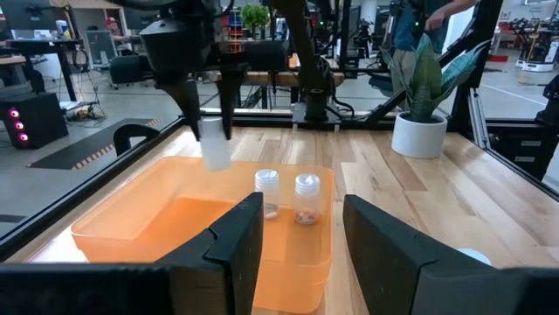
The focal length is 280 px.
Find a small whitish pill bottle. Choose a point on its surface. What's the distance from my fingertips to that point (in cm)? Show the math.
Where the fingertips would meet: pixel (308, 209), depth ≈ 11.0 cm
Small whitish pill bottle: pixel (266, 176), depth ≈ 38.1 cm
Forward = object depth − fingertip depth = 38.1 − 11.0 = 27.1 cm
Right of the fingertips ≈ -3.0 cm
Down from the fingertips ≈ 0.3 cm
Total distance = √(forward² + right² + down²) = √(27.1² + (-3.0)² + 0.3²) = 27.3 cm
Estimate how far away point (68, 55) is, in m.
3.913
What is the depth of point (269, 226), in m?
0.379
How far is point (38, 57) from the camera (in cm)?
360.5
